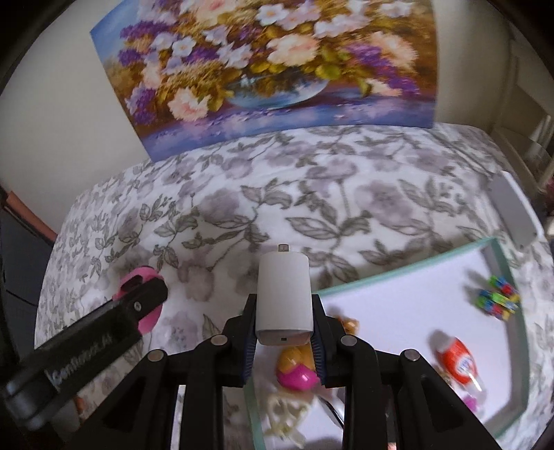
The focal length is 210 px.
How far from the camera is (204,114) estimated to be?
312mm

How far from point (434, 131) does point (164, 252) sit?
1.603 feet

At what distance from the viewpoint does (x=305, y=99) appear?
0.925 ft

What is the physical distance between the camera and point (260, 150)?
0.318 metres

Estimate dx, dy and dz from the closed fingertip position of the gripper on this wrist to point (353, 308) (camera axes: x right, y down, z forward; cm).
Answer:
(6.6, 2.3, 5.4)

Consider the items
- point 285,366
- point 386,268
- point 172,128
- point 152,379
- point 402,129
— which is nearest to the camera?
point 152,379

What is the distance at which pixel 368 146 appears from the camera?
0.905 feet

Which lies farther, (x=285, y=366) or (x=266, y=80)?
(x=266, y=80)

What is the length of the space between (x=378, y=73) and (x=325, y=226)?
26.3cm

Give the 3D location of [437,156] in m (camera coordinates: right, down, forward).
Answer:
(0.243, -0.134, 0.244)

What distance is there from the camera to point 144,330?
0.118 metres

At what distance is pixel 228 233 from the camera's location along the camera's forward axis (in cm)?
25.4

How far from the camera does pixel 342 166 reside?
26.6 centimetres

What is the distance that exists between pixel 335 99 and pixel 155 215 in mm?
348

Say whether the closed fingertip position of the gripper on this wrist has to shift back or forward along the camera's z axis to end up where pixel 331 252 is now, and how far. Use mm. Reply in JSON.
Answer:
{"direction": "forward", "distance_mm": 85}

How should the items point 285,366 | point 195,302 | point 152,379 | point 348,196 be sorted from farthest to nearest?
point 348,196, point 195,302, point 285,366, point 152,379

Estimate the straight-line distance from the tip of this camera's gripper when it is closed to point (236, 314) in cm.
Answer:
9.6

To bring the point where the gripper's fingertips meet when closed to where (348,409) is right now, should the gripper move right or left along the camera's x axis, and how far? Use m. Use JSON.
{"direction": "right", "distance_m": 0.019}

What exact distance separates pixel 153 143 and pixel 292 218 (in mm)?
354

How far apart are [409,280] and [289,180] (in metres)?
0.189

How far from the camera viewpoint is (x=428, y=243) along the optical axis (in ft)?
0.636

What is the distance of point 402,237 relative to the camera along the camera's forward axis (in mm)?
205

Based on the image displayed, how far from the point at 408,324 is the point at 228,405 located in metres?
0.190

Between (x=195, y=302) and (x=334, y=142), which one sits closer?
(x=195, y=302)

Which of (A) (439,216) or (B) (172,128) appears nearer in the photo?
(A) (439,216)

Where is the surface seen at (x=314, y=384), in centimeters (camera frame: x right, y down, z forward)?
(2.5, 10.4, 13.2)

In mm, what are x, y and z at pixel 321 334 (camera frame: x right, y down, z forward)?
(17, 38, 82)
